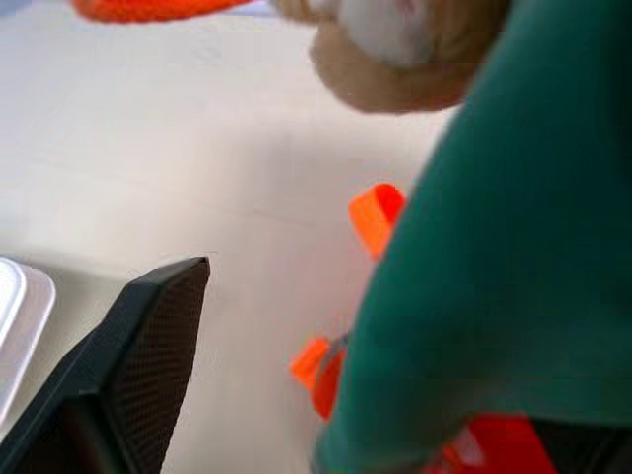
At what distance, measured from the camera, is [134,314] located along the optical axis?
0.223 feet

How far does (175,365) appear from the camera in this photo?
78 mm

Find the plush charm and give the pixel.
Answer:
(395,50)

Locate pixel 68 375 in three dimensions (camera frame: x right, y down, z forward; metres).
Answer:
(-0.038, 0.022, 0.060)

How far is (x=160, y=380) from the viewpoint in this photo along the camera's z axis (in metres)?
0.07

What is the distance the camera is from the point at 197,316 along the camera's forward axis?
94 mm

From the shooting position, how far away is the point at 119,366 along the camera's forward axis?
6.0 cm

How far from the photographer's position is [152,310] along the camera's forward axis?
7.0 cm

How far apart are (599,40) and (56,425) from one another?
0.296ft

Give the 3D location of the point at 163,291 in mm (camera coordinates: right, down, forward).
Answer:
(-28, 11, 74)

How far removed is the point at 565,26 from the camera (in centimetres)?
5.0

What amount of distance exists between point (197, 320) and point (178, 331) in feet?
0.04

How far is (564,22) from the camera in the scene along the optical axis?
5.1 centimetres
